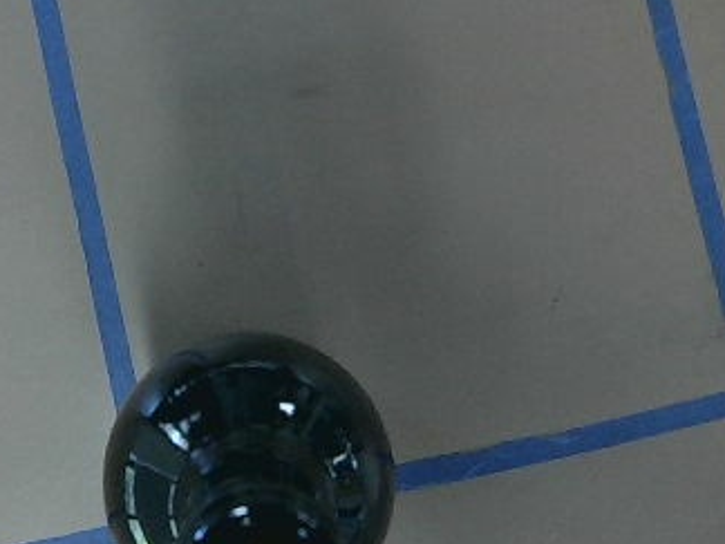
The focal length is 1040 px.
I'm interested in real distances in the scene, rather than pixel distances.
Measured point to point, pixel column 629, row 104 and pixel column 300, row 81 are 131 mm apart.
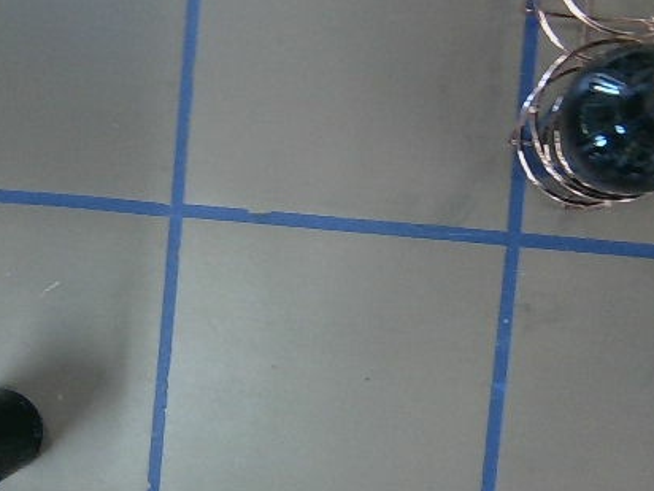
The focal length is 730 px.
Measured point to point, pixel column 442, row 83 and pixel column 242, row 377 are 256 mm apart.
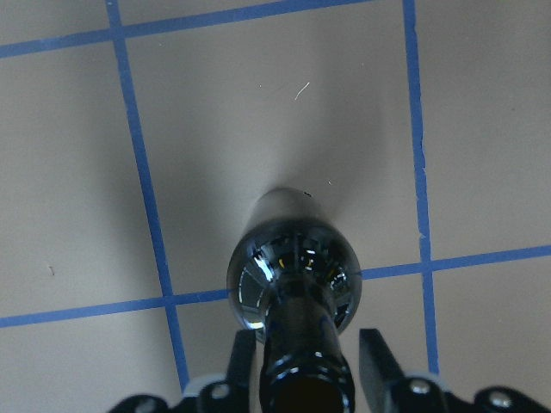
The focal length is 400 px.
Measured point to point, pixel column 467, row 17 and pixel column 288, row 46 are 149 mm apart.
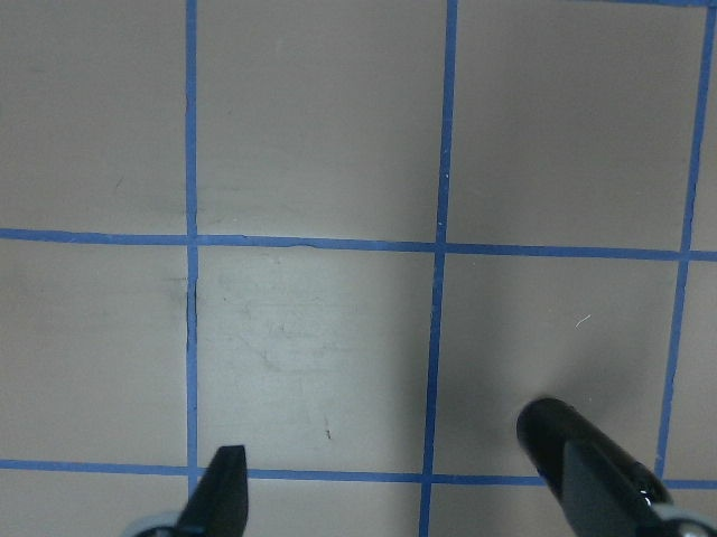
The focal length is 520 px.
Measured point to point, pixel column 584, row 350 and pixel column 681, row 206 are 169 mm apart.
